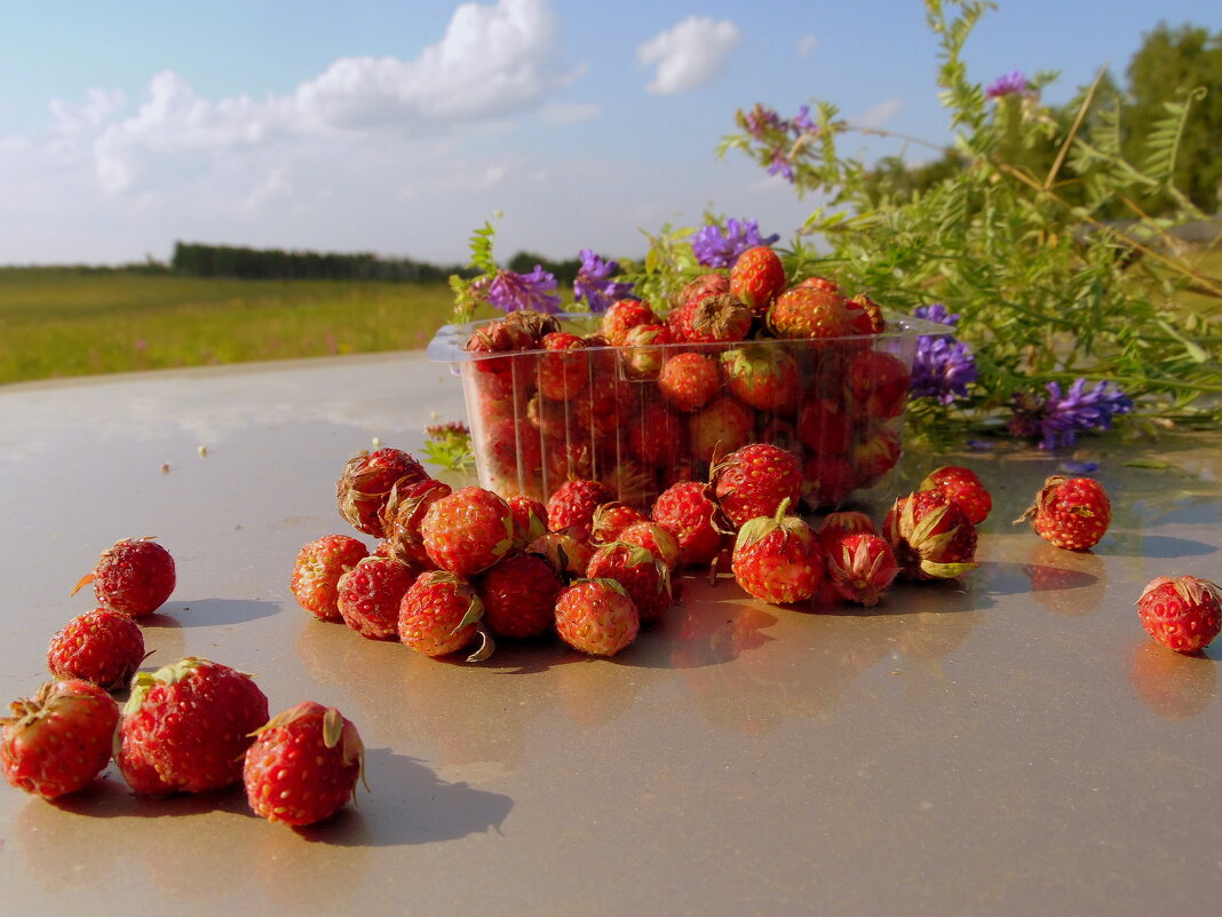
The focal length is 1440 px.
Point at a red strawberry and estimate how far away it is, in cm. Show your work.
Position in the image: (189, 727)
Edges: (123, 773), (253, 680)
Size in pixels = √((253 - 123)² + (773 - 680)²) = 160 px
Physical size ≈ 2.1 cm
Depth = focal length · physical size / size in pixels = 1440 · 2.1 / 160 = 18.9 cm
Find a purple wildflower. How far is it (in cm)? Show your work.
Position in the image: (1066, 412)
Edges: (1007, 425), (1132, 400)
Size in pixels = √((1132 - 1007)² + (425 - 400)²) = 127 px
Physical size ≈ 3.0 cm
Depth = focal length · physical size / size in pixels = 1440 · 3.0 / 127 = 34.0 cm
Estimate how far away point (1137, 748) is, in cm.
19.1
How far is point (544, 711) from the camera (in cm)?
20.4
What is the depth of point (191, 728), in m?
0.183
